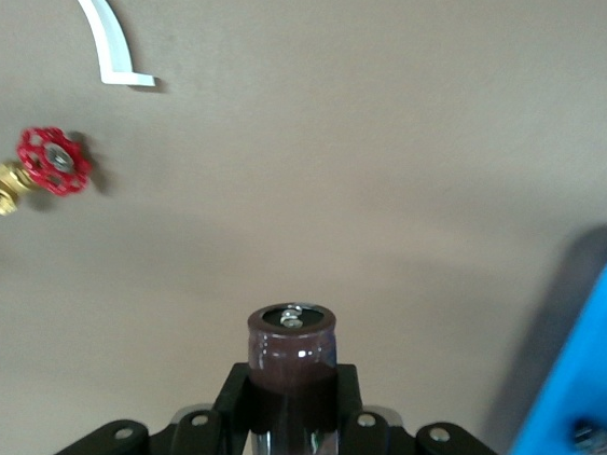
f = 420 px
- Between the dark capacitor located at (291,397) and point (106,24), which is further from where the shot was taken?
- point (106,24)
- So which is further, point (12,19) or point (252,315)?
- point (12,19)
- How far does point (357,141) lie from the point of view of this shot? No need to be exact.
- about 31 centimeters
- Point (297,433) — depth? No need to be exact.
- about 14 centimeters
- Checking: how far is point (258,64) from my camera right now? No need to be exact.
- about 30 centimeters
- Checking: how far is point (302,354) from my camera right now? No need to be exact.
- about 13 centimeters
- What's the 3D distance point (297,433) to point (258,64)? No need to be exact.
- about 25 centimeters
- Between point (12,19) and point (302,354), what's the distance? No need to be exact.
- about 34 centimeters
